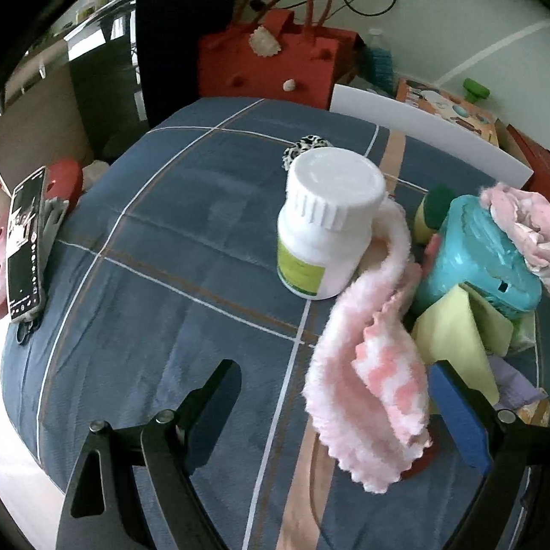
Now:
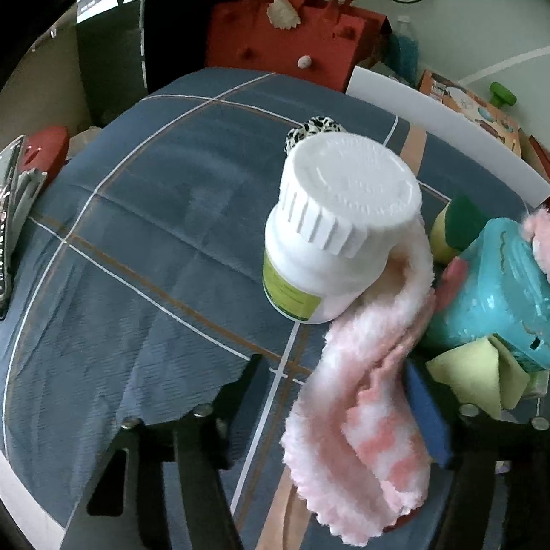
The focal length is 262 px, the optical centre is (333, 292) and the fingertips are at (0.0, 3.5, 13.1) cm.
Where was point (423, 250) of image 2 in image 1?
[400, 226]
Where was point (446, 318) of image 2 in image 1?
[429, 281]
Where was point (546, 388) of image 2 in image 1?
[535, 338]
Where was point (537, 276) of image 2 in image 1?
[497, 235]
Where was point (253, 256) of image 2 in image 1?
[268, 251]
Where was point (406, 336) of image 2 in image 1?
[396, 292]
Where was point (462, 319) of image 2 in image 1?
[439, 278]
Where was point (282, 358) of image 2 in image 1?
[299, 329]
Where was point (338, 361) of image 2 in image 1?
[342, 314]
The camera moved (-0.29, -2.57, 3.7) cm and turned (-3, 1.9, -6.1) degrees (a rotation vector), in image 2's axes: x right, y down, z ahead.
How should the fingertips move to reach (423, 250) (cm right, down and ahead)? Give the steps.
Match in image 1: (400, 226)
Lens distortion: small
Without the rotation = (400, 226) rotated by (3, -1.9, 6.1) degrees = (399, 219)
Parallax in y = 219 - 250 = -31 px
Pixels from centre = 219 - 292 = -73 px
Depth = (focal length × move down - pixels from centre × move ahead) / parallax = (262 × (-2.57) - (-73) × 3.7) / (-31) = (-673.34 - (-270.1)) / (-31) = -403.24 / (-31) = 13.0 cm
Right of the camera ≈ 4.7 cm
Down from the camera ≈ -2.2 cm
From the fingertips = (right, down, depth) - fingertips = (4.7, -2.2, 13.0) - (0.0, 3.5, 13.1) = (4.7, -5.7, -0.1) cm
Between the fingers? no
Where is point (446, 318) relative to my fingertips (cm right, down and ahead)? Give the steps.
Match in image 1: (429, 281)
Lens distortion: small
Without the rotation = (429, 281) rotated by (3, -1.9, 6.1) degrees = (421, 277)
Parallax in y = 277 - 318 = -41 px
Pixels from centre = 277 - 292 = -15 px
Depth = (focal length × move down - pixels from centre × move ahead) / parallax = (262 × (-2.57) - (-15) × 3.7) / (-41) = (-673.34 - (-55.5)) / (-41) = -617.84 / (-41) = 15.1 cm
Right of the camera ≈ 7.0 cm
Down from the camera ≈ 1.6 cm
From the fingertips = (right, down, depth) - fingertips = (7.0, 1.6, 15.1) - (0.0, 3.5, 13.1) = (7.0, -1.9, 2.0) cm
Between the fingers? no
